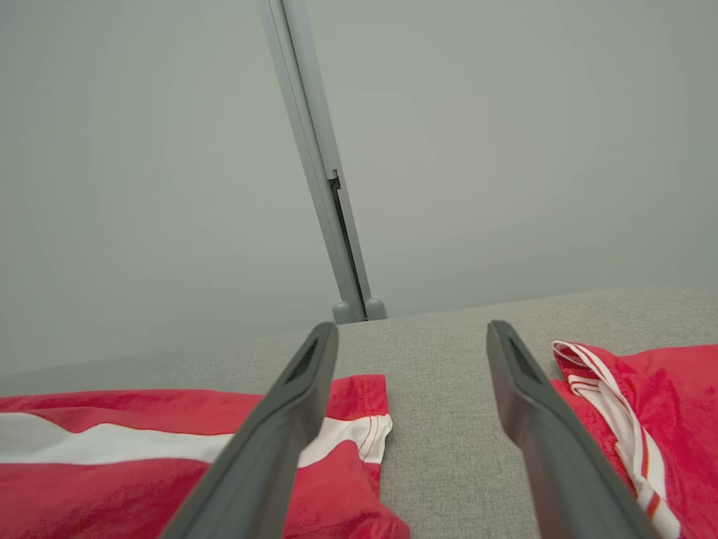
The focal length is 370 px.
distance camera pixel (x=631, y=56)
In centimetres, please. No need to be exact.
59
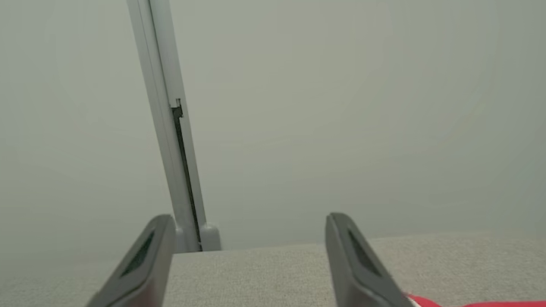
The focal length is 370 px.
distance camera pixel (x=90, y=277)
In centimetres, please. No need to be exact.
40
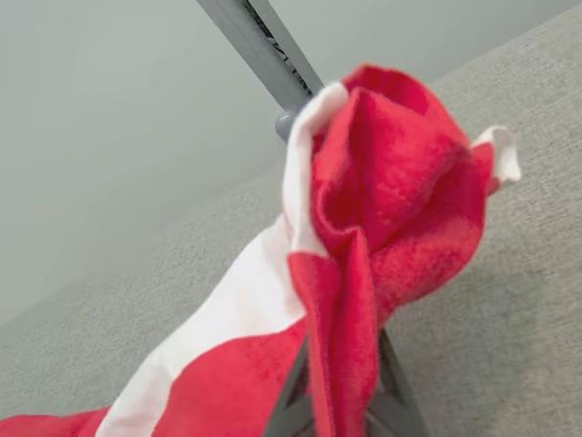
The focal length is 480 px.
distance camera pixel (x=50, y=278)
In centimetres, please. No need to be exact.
93
